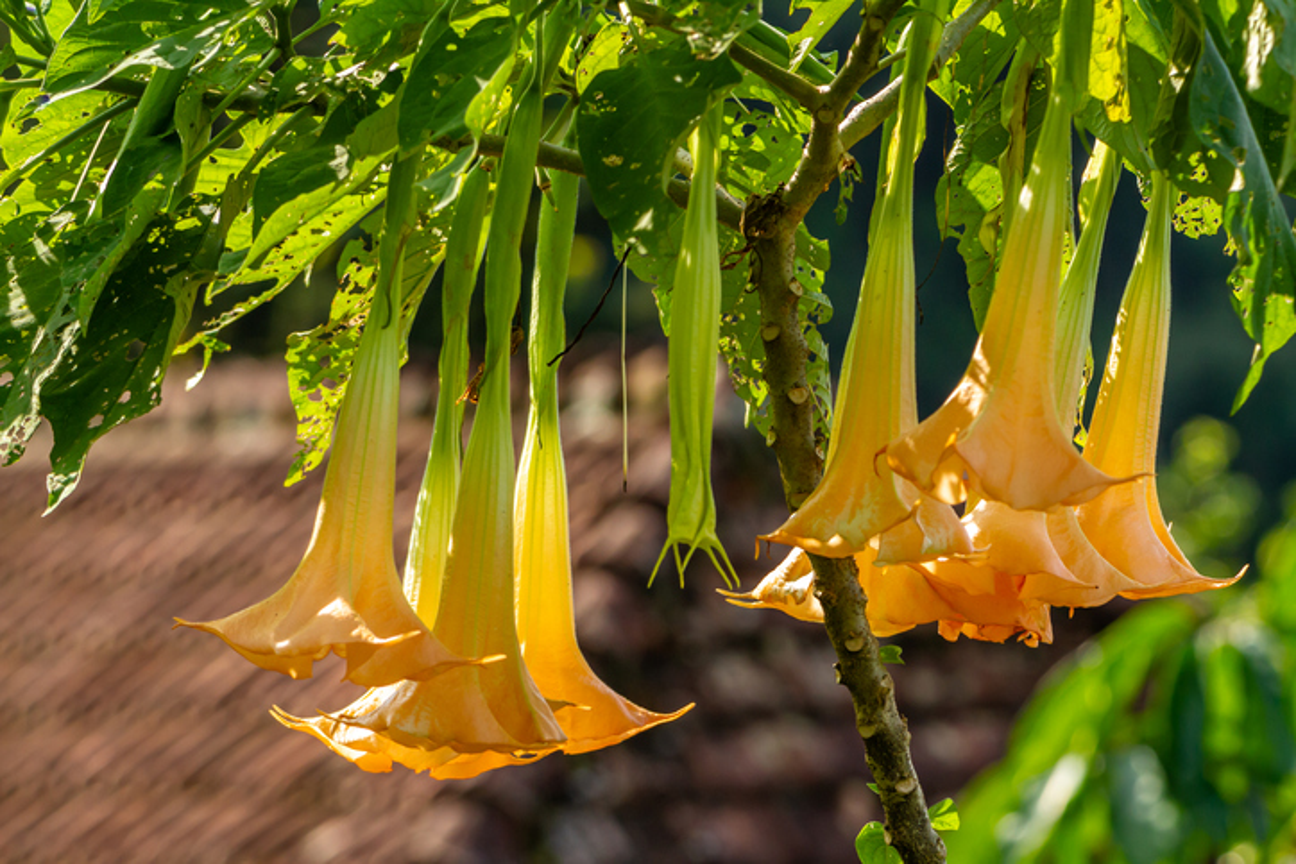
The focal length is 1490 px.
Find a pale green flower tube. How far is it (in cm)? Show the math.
Pixel: (695, 365)
Endpoints: (681, 584), (713, 108)
Size in the image = √((713 - 681)² + (584 - 108)²) = 477 px
True size ≈ 16.7 cm
Distance = focal length · true size / size in the image = 1490 · 16.7 / 477 = 52.2 cm
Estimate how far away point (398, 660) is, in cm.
51.3
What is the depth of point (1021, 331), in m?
0.510
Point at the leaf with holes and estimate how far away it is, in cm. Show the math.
Pixel: (120, 349)
Endpoints: (49, 507), (192, 220)
Size in the image = √((192 - 49)² + (507 - 220)²) = 321 px
True size ≈ 12.9 cm
Distance = focal length · true size / size in the image = 1490 · 12.9 / 321 = 59.9 cm
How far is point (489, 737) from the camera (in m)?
0.525
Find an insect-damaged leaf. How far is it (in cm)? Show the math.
Pixel: (643, 129)
Endpoints: (602, 213), (684, 45)
Size in the image = √((684 - 602)² + (213 - 45)²) = 187 px
True size ≈ 6.4 cm
Distance = focal length · true size / size in the image = 1490 · 6.4 / 187 = 51.0 cm
